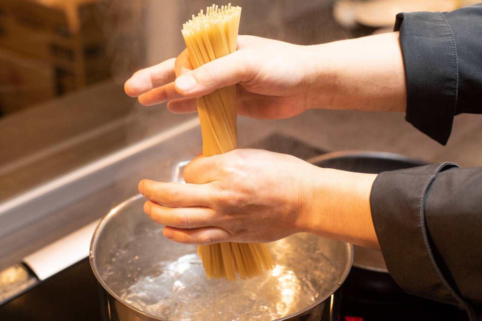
Depth reading at the bundle of dry spaghetti at (220, 132)?
1) 69.2 centimetres 2) 145.0 centimetres
1
Looking at this picture, how long is the bundle of dry spaghetti at (220, 132)?
1) 54.5 centimetres 2) 25.0 centimetres 3) 11.5 centimetres 4) 5.3 centimetres
2
i need the depth for the shirt cuff at (409, 232)
1) 63.3 centimetres 2) 143.4 centimetres 3) 95.3 centimetres 4) 215.8 centimetres
1
